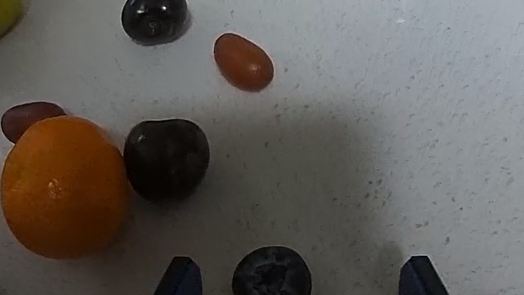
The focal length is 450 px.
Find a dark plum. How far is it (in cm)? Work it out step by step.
Location: (168, 159)
Edge pixels: (164, 120), (170, 202)
Span in pixels = √((170 - 164)² + (202 - 120)²) = 82 px
Physical span ≈ 2.6 cm
Depth = focal length · physical span / span in pixels = 450 · 2.6 / 82 = 14.3 cm
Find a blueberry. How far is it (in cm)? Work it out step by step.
Location: (272, 283)
Edge pixels: (231, 285), (311, 285)
Span in pixels = 311 - 231 = 80 px
Physical span ≈ 2.3 cm
Depth = focal length · physical span / span in pixels = 450 · 2.3 / 80 = 12.9 cm
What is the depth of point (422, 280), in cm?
9.8
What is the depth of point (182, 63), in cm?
18.3
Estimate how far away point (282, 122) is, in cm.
16.6
